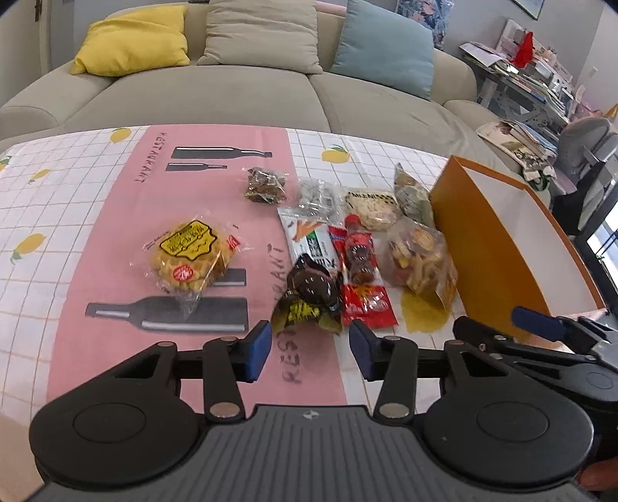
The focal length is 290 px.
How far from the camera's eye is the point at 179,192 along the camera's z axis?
36.3 centimetres

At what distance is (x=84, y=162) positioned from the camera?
1.208 feet

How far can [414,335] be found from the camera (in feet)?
0.977

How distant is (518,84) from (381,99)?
0.846 m

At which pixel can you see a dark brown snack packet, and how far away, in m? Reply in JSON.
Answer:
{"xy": [309, 297], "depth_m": 0.271}

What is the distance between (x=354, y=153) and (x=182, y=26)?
3.039 feet

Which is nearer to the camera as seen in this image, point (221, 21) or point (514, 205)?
point (514, 205)

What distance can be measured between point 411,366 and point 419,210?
319mm

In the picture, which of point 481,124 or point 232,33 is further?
point 481,124

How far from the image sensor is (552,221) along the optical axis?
0.370m

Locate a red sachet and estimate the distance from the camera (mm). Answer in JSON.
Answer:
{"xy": [365, 305], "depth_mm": 297}

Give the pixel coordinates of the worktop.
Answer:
(58, 200)

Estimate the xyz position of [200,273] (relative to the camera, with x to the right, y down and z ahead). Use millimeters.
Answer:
(-104, 15, 259)

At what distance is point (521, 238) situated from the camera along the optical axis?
444 millimetres

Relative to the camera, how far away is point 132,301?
9.81 inches

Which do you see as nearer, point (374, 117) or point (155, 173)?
point (155, 173)

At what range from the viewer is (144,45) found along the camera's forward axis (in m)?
0.640

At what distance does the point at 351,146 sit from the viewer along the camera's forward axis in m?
0.557

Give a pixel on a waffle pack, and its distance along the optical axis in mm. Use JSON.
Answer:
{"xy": [189, 255], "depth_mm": 266}

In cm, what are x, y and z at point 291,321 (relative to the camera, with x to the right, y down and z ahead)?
(-1.7, 5.7, 25.5)

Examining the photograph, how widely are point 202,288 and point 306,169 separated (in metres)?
0.286
